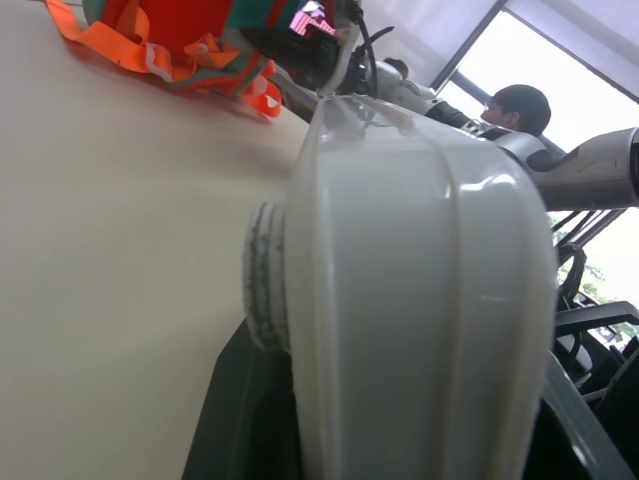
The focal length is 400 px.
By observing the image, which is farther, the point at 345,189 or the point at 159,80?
the point at 159,80

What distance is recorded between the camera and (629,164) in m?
0.326

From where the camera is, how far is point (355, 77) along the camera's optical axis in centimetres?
44.7

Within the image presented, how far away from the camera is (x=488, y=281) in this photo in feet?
0.198

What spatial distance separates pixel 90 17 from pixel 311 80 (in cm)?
21.5

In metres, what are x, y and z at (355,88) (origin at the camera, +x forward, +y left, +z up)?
(0.453, -0.042, 0.177)

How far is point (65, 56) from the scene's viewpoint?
0.279 meters

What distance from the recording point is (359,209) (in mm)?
61

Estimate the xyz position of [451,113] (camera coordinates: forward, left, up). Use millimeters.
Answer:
(444, -150, 145)

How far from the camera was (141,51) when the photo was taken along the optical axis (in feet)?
1.084

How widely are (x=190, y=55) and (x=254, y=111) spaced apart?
3.89 inches

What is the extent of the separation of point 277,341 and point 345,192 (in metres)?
0.026

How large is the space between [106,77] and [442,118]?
0.332 m

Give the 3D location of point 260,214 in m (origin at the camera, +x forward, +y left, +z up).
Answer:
(0.070, 0.011, 0.005)

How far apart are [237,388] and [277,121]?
451mm

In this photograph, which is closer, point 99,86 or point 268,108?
point 99,86

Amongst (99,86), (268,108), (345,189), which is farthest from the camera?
(268,108)

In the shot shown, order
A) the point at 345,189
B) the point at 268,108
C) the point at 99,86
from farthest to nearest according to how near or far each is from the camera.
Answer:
the point at 268,108
the point at 99,86
the point at 345,189

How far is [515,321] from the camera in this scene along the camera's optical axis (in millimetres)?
61

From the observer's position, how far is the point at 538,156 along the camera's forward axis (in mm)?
389

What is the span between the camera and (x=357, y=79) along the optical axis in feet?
1.474

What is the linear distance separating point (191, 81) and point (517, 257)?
1.229ft
